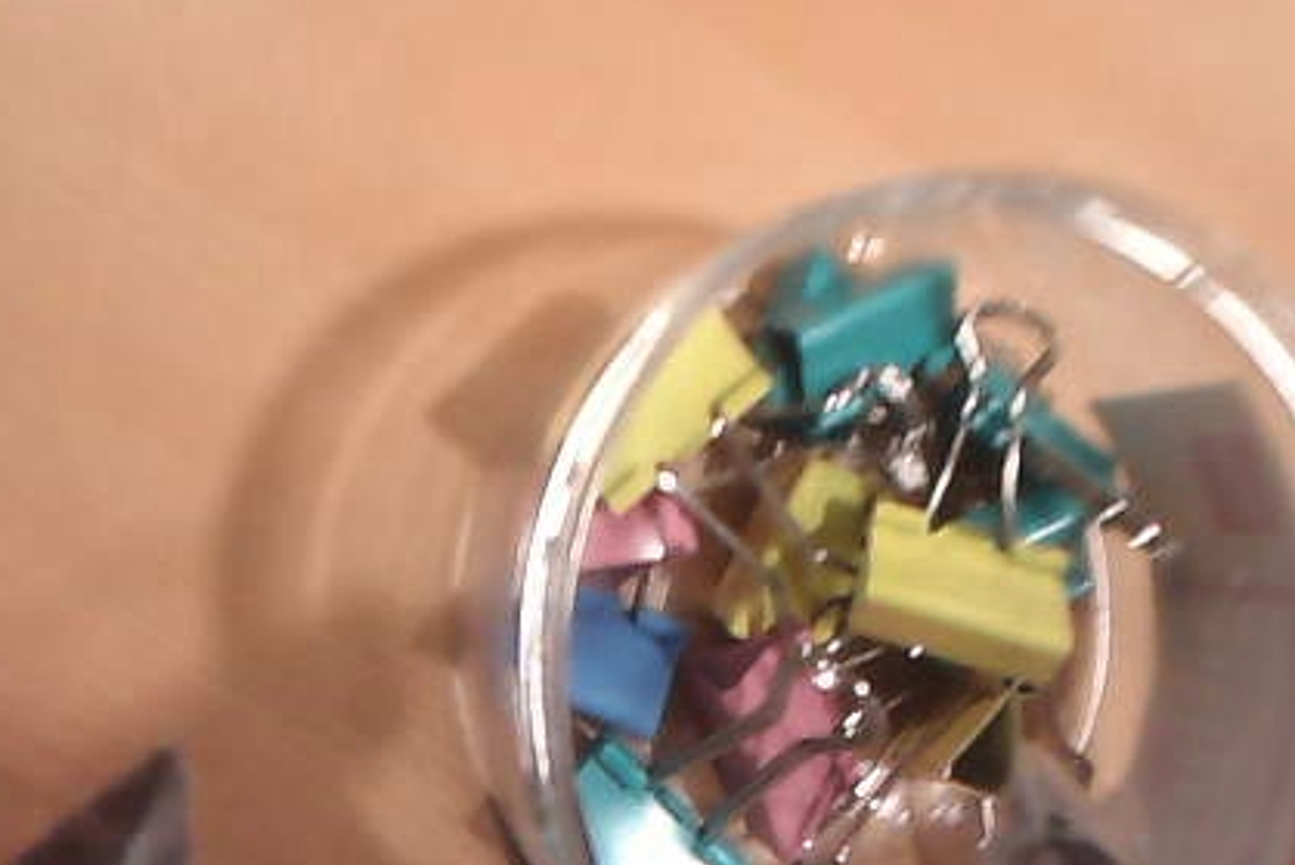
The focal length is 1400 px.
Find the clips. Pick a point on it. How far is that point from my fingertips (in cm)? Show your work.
Where the fingertips would meet: at (591, 806), depth ≈ 9.5 cm
Clips: at (952, 587), depth ≈ 16.9 cm
Forward = object depth - fingertip depth = 16.9 - 9.5 = 7.4 cm
Right of the fingertips ≈ 3.6 cm
Down from the fingertips ≈ 0.4 cm
Total distance = sqrt(forward^2 + right^2 + down^2) = sqrt(7.4^2 + 3.6^2 + 0.4^2) = 8.2 cm
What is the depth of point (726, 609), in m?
0.178
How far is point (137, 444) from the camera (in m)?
0.179
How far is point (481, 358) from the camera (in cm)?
19.3
